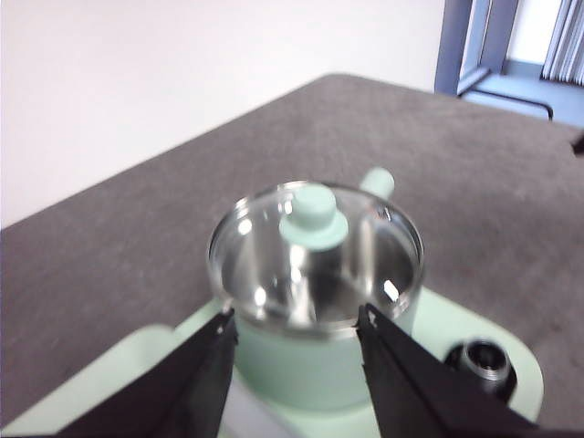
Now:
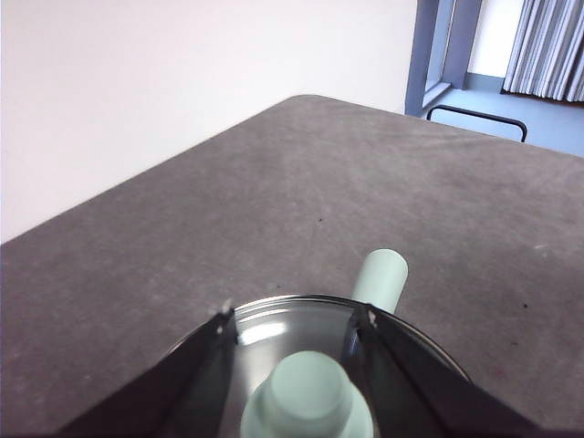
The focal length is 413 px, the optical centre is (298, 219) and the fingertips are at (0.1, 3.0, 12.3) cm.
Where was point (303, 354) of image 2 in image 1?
[314, 190]
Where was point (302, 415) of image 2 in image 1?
[312, 208]
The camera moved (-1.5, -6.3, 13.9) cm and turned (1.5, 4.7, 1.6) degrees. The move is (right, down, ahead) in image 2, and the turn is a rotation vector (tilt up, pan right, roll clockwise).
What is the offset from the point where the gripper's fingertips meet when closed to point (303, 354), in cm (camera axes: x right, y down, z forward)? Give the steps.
In image 1: (314, 190)
Lens distortion: small
With the camera's turn undone = (314, 190) rotated by (-1.5, -4.7, -1.6) degrees = (279, 201)
Disparity in y = 201 − 354 = -153 px
Pixels from centre = 201 − 219 = -18 px
Depth = (focal length × move down − pixels from centre × move ahead) / disparity = (413 × (-6.3) − (-18) × 13.9) / (-153) = (-2601.9 − (-250.2)) / (-153) = -2351.7 / (-153) = 15.4 cm
Right of the camera = (x − centre x) × depth / focal length = (303 − 298) × 15.4 / 413 = 0.2 cm
Down from the camera = (y − centre y) × depth / focal length = (354 − 219) × 15.4 / 413 = 5.0 cm
Offset = (right, down, depth) − fingertips = (0.2, 5.0, 15.4) − (0.1, 3.0, 12.3) = (0.1, 2.0, 3.1) cm
Is that point where the fingertips would close? no
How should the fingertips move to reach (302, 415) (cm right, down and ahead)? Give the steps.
In image 1: (312, 208)
Lens distortion: small
With the camera's turn undone = (312, 208) rotated by (-1.5, -4.7, -1.6) degrees = (278, 219)
Disparity in y = 219 − 415 = -196 px
Pixels from centre = 219 − 219 = 0 px
Depth = (focal length × move down − pixels from centre × move ahead) / disparity = (413 × (-6.3) − 0 × 13.9) / (-196) = (-2601.9 − 0) / (-196) = -2601.9 / (-196) = 13.3 cm
Right of the camera = (x − centre x) × depth / focal length = (302 − 298) × 13.3 / 413 = 0.1 cm
Down from the camera = (y − centre y) × depth / focal length = (415 − 219) × 13.3 / 413 = 6.3 cm
Offset = (right, down, depth) − fingertips = (0.1, 6.3, 13.3) − (0.1, 3.0, 12.3) = (0.0, 3.3, 1.0) cm
Is that point where the fingertips would close? no
